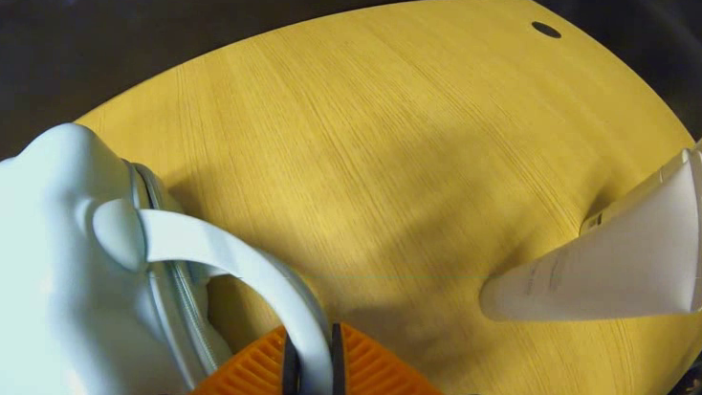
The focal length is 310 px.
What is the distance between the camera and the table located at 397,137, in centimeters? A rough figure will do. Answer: 26 centimeters.
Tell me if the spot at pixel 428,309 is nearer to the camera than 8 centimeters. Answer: no
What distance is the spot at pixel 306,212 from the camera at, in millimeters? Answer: The depth is 223 millimeters.
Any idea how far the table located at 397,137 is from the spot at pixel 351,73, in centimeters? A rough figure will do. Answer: The distance is about 11 centimeters.
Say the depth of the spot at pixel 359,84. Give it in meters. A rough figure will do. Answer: Looks like 0.29 meters.
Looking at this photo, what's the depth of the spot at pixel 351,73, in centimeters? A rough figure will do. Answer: Its depth is about 30 centimeters.
